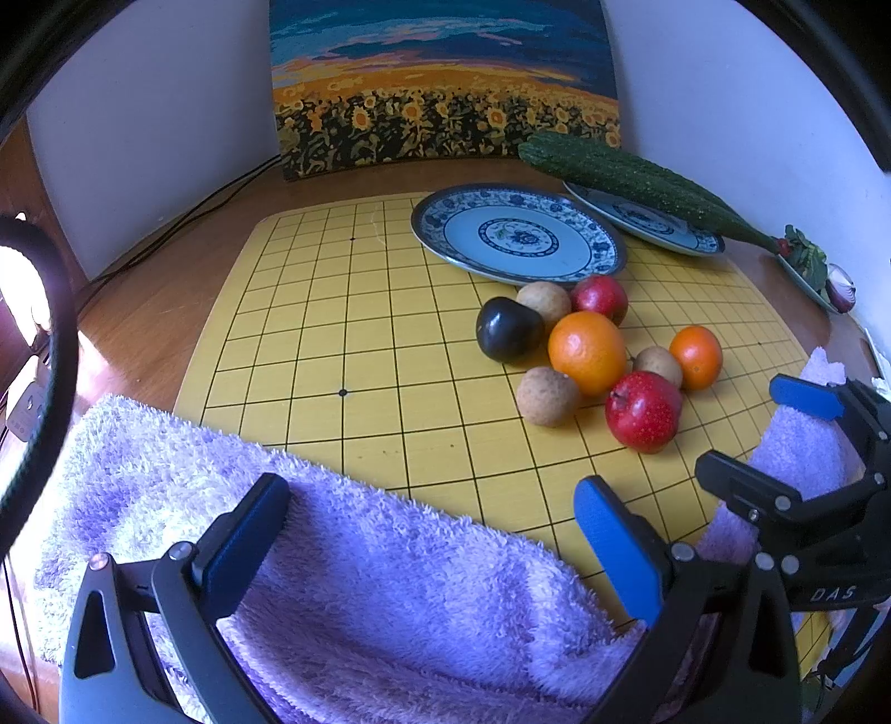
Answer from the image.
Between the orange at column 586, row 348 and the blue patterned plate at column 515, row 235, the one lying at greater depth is the blue patterned plate.
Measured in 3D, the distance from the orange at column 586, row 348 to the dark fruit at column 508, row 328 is 1.3 inches.
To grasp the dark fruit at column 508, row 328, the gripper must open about 1.1 inches.
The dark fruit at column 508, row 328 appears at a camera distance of 5.3 inches.
